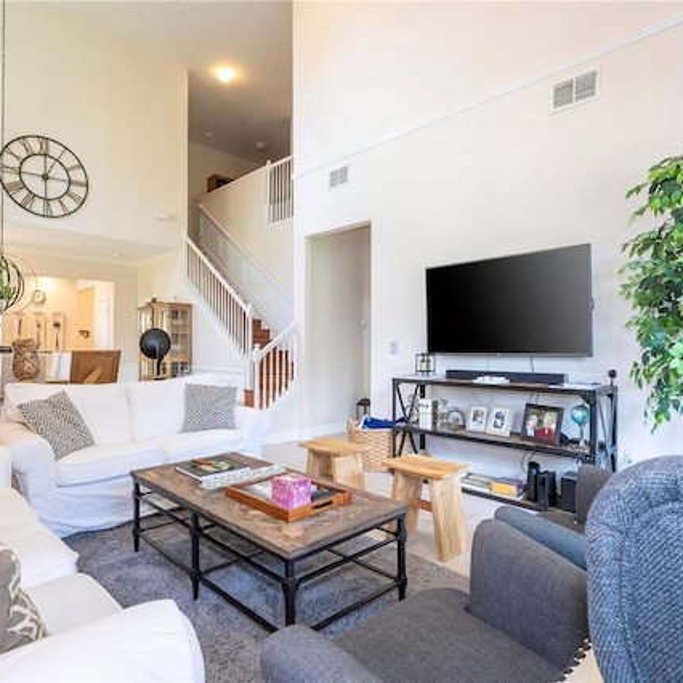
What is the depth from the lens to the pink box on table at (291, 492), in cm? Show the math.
Edges: (270, 492), (311, 492)
Real span parallel to the image plane ≈ 17.3 cm
Span in pixels = 311 - 270 = 41 px
Focal length ≈ 470 px
Distance from the camera = focal length · real span / span in pixels = 470 · 17.3 / 41 = 198.3 cm
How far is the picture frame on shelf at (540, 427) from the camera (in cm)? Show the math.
Edges: (522, 421), (561, 426)
Real span parallel to the image plane ≈ 27.7 cm
Span in pixels = √((561 - 522)² + (426 - 421)²) = 39 px
Distance from the camera = focal length · real span / span in pixels = 470 · 27.7 / 39 = 333.8 cm
